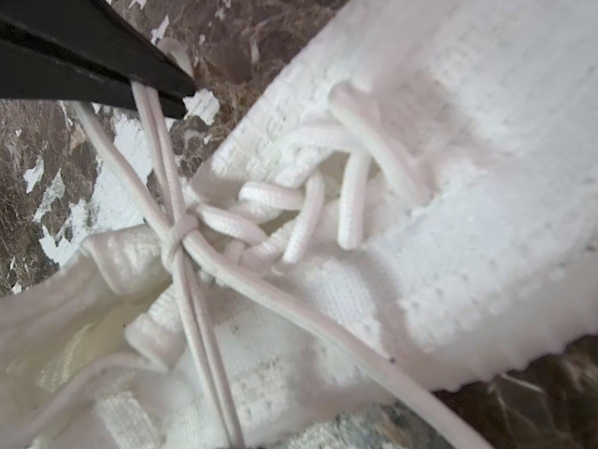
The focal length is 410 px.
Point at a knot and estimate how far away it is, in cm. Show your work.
Pixel: (186, 225)
Edge pixels: (162, 263), (188, 213)
Apparent size = √((188 − 162)² + (263 − 213)²) = 56 px
True size ≈ 1.3 cm
Distance = focal length × true size ÷ apparent size = 410 × 1.3 ÷ 56 = 9.5 cm
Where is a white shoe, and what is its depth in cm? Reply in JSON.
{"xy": [571, 76], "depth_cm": 8.0}
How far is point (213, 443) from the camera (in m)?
0.111
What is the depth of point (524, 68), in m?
0.085
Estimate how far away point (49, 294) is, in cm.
11.3
